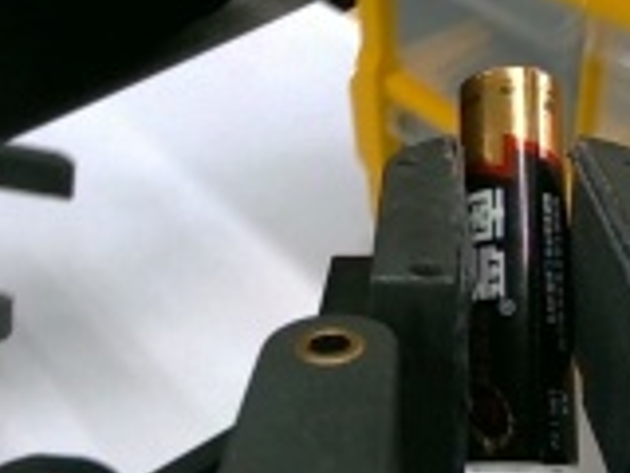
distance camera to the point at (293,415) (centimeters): 6.5
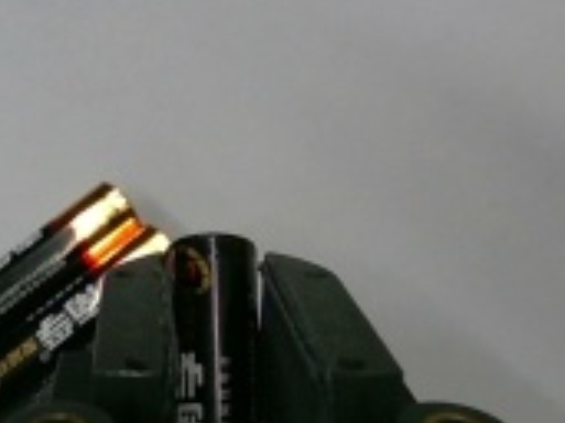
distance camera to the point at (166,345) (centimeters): 8.1
